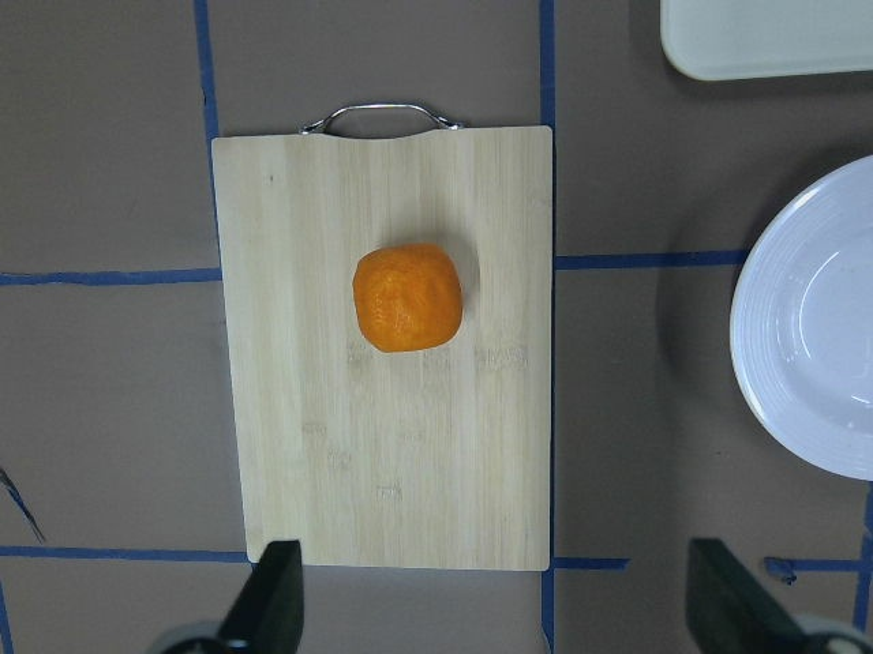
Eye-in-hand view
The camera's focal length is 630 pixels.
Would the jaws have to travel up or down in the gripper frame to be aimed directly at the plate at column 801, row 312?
Up
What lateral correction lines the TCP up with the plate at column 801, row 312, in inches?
Right by 9.3 inches
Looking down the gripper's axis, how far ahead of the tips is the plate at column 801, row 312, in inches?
11.3 inches
